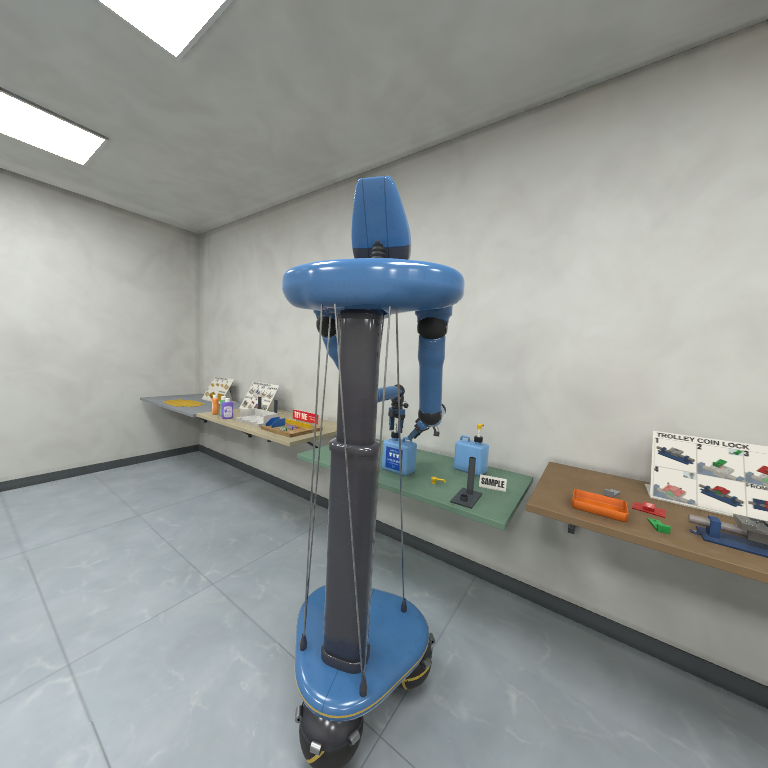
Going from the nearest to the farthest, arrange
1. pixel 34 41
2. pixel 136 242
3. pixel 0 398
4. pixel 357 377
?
pixel 357 377
pixel 34 41
pixel 0 398
pixel 136 242

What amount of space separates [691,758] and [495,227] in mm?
2448

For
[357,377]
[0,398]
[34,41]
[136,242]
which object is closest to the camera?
[357,377]

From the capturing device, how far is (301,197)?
280.1 cm

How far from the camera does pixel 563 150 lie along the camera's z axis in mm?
1637

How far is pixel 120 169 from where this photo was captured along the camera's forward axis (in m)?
2.53

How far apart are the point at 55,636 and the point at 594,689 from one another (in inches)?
96.84

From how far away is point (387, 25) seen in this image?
132.3 cm

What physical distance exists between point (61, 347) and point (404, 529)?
3.65 meters

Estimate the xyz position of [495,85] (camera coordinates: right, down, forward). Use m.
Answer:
(0.572, -1.531, 1.583)

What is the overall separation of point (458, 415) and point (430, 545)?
0.96 meters

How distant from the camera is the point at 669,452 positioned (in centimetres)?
134.7

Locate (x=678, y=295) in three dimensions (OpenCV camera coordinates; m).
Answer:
(1.343, -0.403, 1.407)

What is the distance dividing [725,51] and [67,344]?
16.270ft

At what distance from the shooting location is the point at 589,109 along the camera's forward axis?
1.57 m

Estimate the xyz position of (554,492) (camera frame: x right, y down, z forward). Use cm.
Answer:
(72.6, 46.2, 131.4)

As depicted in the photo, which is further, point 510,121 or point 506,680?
point 510,121

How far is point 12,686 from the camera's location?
123.1 centimetres

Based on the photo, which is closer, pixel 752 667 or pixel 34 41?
pixel 752 667

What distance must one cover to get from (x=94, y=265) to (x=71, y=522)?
8.046 feet

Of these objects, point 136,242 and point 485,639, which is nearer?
point 485,639

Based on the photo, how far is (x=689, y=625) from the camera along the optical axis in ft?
4.70

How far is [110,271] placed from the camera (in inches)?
127.45
